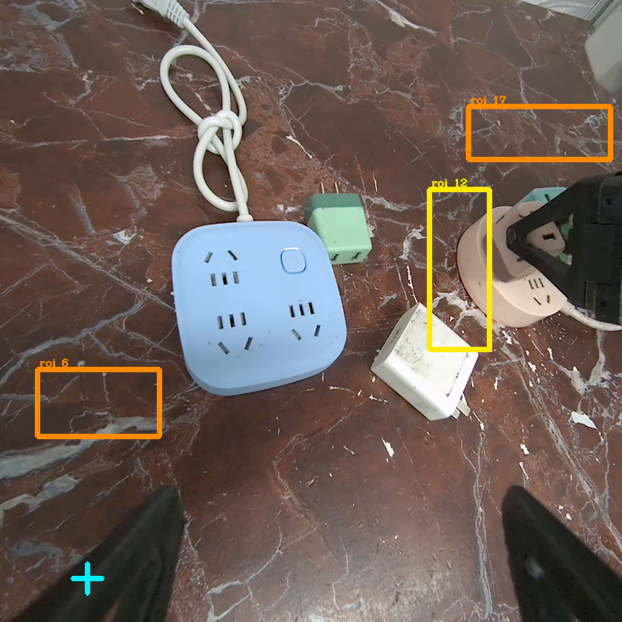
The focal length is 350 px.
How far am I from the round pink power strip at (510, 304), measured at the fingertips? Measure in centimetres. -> 23.8 cm.
